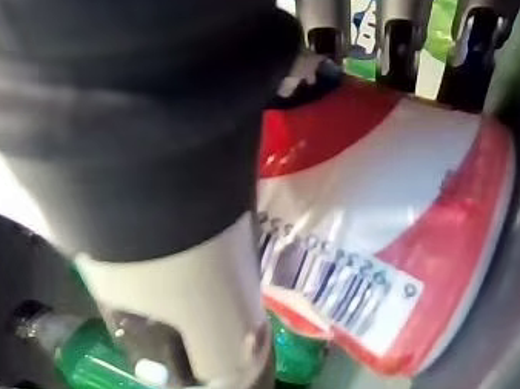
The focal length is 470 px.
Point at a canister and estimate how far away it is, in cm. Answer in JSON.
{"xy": [380, 219], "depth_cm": 8.5}
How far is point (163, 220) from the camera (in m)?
0.06
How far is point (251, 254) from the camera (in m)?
0.07
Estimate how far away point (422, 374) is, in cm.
9.8
